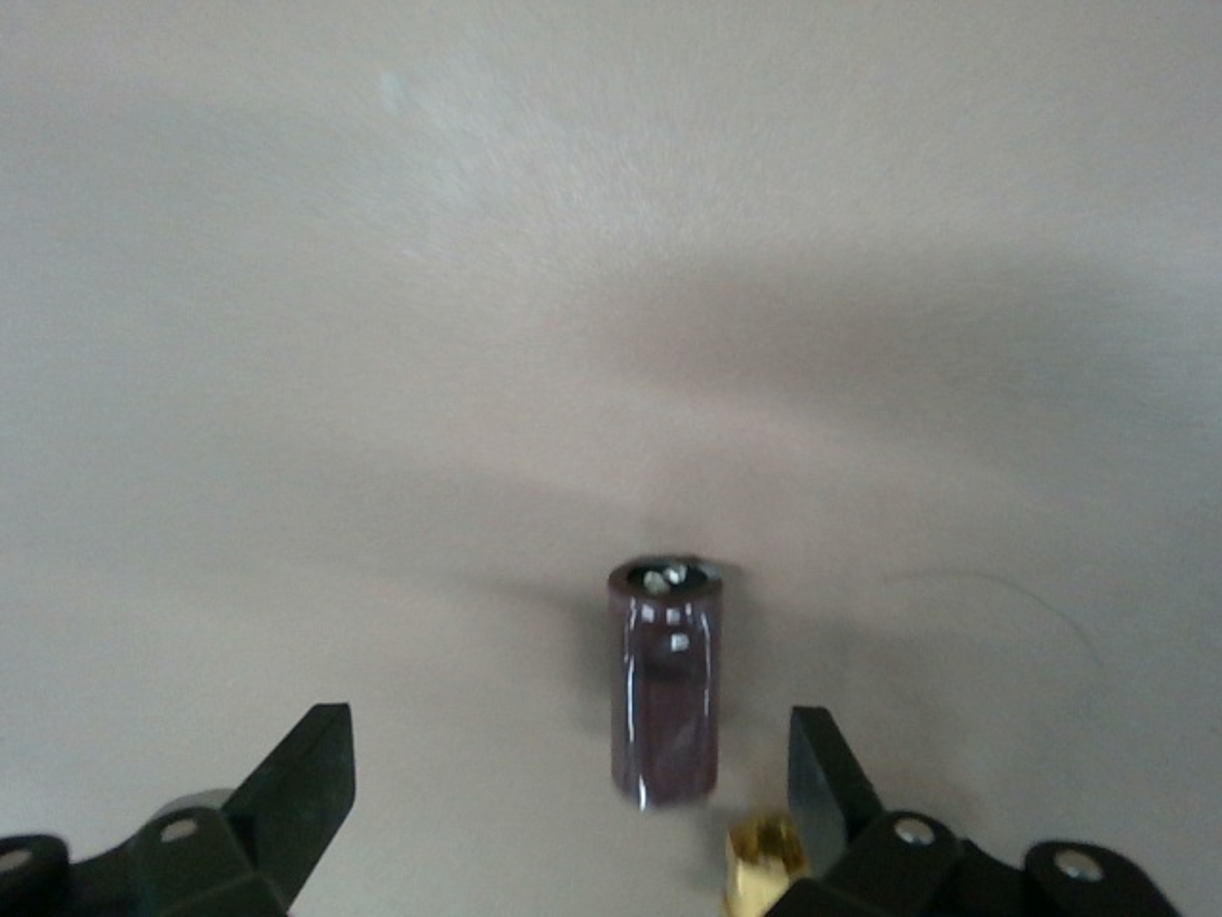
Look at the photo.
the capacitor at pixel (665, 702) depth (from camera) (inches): 7.4
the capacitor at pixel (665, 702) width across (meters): 0.027
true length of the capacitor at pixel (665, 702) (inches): 2.6
